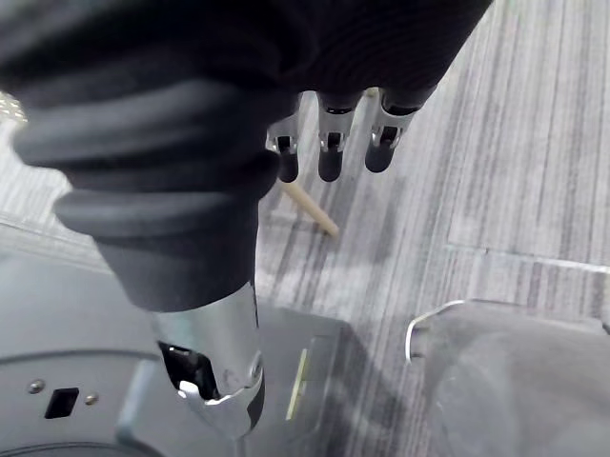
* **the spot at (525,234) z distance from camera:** 43.8 centimeters
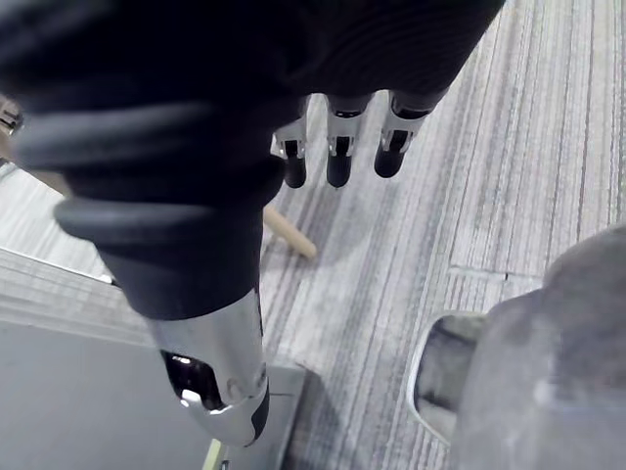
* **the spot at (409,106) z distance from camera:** 9.5 centimeters
